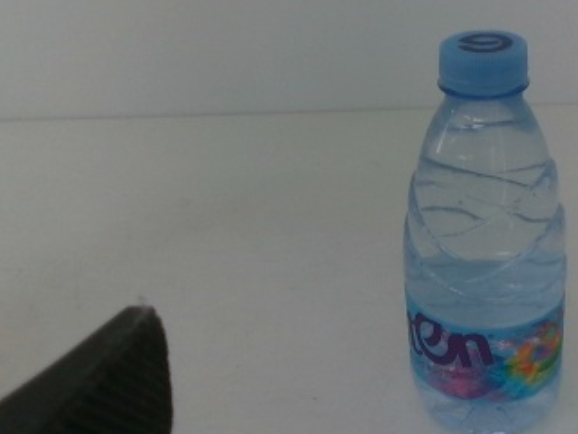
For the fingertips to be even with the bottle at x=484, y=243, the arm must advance 0.170 metres.
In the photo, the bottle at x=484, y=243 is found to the right of the gripper.
